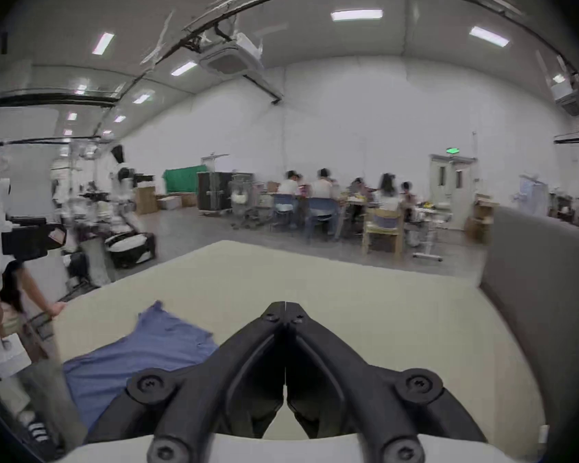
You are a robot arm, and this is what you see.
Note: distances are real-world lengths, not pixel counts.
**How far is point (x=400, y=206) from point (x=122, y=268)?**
about 3.95 metres

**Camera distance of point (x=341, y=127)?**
about 5.32 metres

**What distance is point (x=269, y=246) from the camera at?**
about 3.13 metres

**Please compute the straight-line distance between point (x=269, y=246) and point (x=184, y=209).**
about 5.17 metres

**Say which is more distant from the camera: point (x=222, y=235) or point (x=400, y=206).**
point (x=222, y=235)

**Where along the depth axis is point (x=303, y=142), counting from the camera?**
about 5.91 metres

